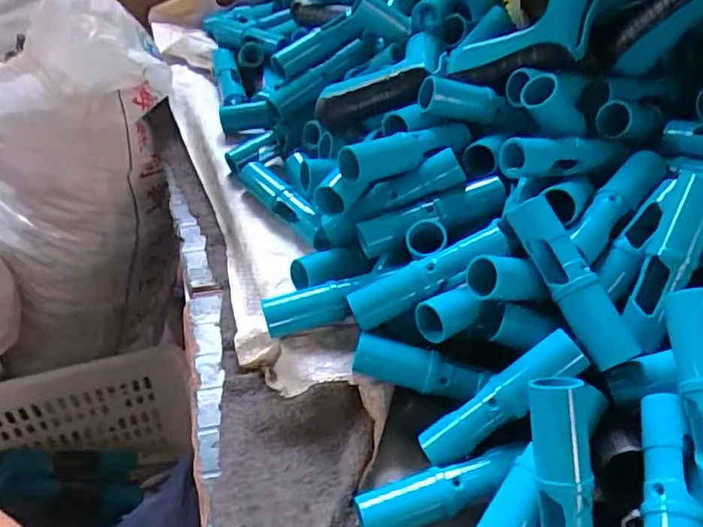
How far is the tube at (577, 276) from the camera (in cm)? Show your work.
Edges: (523, 202), (623, 363)
True size ≈ 12.6 cm
Size in pixels = √((623 − 523)² + (363 − 202)²) = 190 px
Focal length ≈ 590 px
Depth = focal length × true size ÷ size in pixels = 590 × 12.6 ÷ 190 = 39.1 cm
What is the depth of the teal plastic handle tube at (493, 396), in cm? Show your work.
Edges: (426, 457), (576, 344)
True size ≈ 12.4 cm
Size in pixels = √((576 − 426)² + (457 − 344)²) = 188 px
Depth = focal length × true size ÷ size in pixels = 590 × 12.4 ÷ 188 = 38.9 cm
